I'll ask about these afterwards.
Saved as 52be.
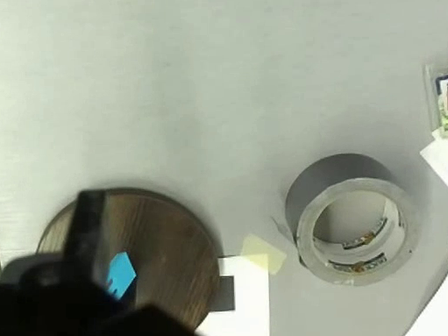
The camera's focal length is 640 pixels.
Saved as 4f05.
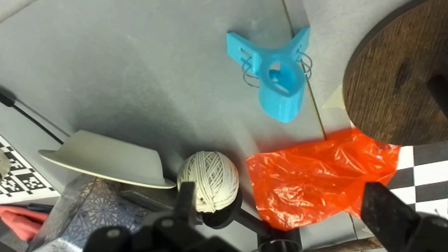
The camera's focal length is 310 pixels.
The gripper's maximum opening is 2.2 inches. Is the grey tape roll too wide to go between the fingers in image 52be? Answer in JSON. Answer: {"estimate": true}
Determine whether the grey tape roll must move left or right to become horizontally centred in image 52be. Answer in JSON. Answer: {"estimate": "left"}
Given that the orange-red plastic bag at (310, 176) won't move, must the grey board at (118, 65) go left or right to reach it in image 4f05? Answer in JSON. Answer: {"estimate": "right"}
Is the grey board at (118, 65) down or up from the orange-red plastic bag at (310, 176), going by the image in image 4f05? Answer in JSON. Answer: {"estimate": "up"}
